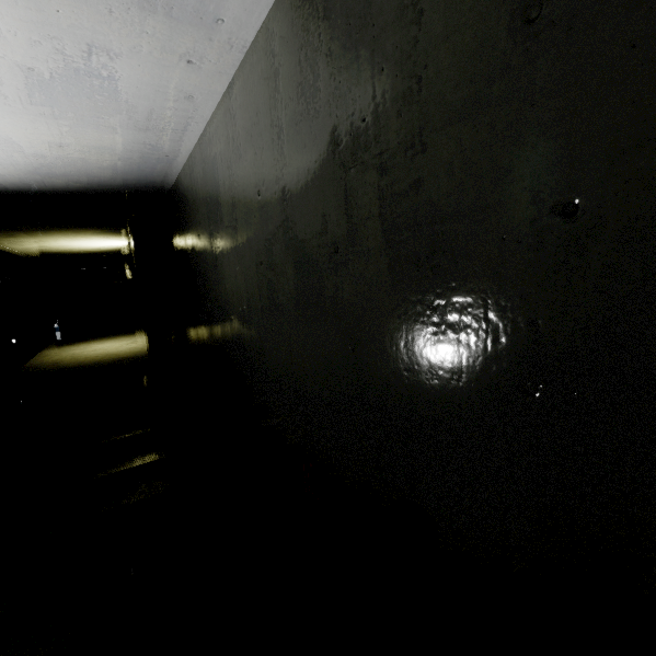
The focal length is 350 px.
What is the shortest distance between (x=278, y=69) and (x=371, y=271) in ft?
4.56

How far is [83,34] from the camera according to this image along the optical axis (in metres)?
2.06

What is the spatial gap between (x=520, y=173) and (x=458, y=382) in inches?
26.3

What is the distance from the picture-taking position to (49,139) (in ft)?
11.3

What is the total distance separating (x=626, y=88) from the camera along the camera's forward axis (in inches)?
29.0

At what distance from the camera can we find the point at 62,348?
12213 mm

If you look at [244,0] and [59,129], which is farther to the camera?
[59,129]

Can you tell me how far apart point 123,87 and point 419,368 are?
307 cm

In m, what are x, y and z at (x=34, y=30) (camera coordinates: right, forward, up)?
(-1.72, 1.99, 1.74)

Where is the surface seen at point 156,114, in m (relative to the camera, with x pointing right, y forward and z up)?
(-1.56, 3.11, 1.94)

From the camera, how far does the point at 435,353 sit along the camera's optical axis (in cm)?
129

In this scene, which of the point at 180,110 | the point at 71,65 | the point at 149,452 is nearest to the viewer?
the point at 71,65

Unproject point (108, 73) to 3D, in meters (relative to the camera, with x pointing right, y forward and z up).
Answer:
(-1.58, 2.46, 1.83)

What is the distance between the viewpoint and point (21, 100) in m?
2.69

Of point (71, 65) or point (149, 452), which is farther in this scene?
point (149, 452)

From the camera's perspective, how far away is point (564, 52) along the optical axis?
2.68 ft

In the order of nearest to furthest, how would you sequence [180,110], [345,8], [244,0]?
[345,8] < [244,0] < [180,110]

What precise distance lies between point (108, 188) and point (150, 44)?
3.86m

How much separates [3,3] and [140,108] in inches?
48.1

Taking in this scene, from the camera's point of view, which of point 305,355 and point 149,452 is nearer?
point 305,355

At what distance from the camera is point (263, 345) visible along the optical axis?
2.85 metres

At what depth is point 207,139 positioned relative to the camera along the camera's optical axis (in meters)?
3.38

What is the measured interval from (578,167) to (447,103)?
47cm
